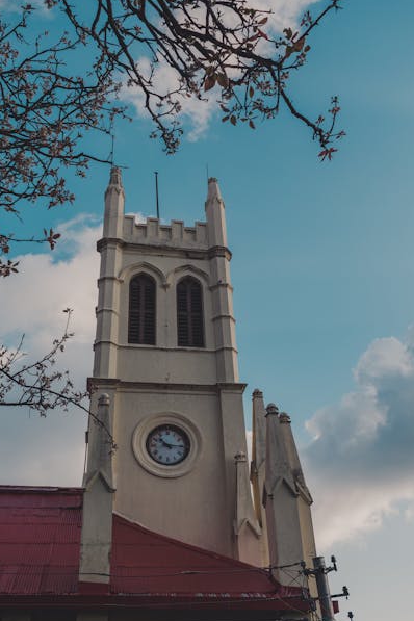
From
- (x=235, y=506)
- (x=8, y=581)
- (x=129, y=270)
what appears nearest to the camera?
(x=8, y=581)

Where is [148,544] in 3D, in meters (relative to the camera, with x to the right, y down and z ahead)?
(-1.26, 5.03, 13.05)

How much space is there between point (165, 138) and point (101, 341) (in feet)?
46.9

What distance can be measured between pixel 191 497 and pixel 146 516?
1.41 m

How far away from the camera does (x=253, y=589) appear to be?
11.7m

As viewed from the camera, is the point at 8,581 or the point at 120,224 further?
the point at 120,224

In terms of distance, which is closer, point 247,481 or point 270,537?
point 270,537

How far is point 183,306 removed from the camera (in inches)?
871

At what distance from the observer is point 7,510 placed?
574 inches

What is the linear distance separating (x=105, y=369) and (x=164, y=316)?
10.4 ft

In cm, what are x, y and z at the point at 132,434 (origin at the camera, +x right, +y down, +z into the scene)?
(-224, 374, 1836)

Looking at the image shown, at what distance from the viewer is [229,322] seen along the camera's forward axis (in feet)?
70.2

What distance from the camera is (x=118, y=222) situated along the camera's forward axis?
77.4 feet

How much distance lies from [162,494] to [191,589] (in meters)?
5.87

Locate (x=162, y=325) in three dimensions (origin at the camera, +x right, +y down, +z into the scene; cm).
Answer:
(-154, 51, 2119)

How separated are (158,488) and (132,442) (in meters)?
1.59

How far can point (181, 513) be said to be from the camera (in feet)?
56.4

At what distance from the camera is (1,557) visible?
1203cm

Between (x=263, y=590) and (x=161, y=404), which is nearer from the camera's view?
(x=263, y=590)

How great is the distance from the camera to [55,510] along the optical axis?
1486cm

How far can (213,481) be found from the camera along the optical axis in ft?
58.7

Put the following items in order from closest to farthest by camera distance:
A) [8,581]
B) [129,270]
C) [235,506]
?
[8,581] < [235,506] < [129,270]

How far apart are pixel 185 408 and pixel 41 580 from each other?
8667 millimetres
